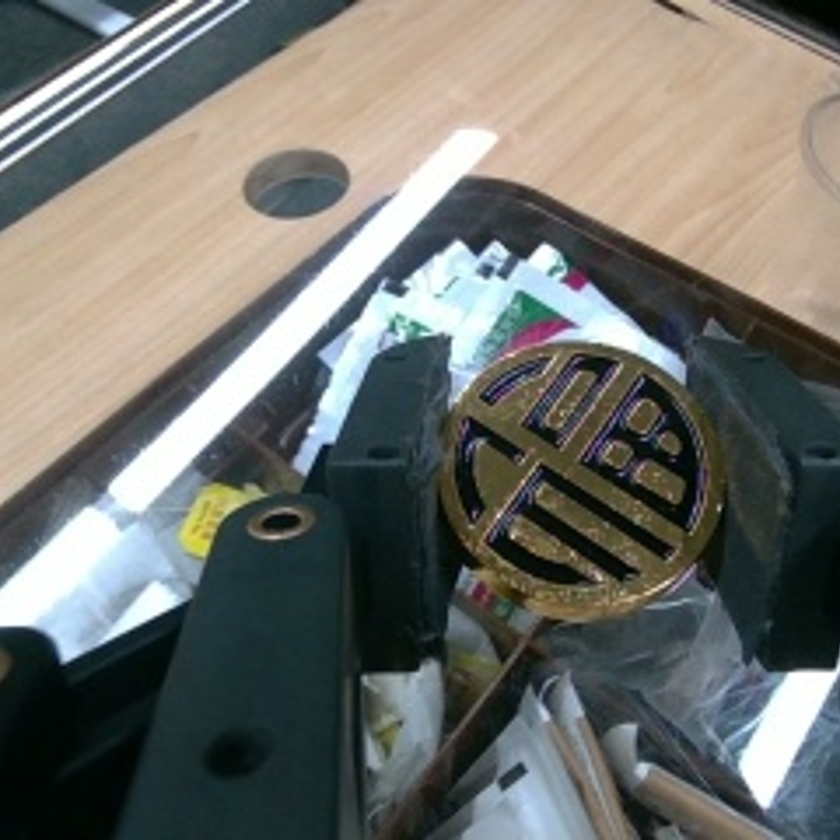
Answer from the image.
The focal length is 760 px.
(1) Which way does the round gold-and-black medallion need to move, left or right, to be horizontally centred in the photo? Answer in JSON.
Solution: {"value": "left"}
(2) Is the round gold-and-black medallion slimmer than 8 cm? Answer in JSON.
Solution: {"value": true}
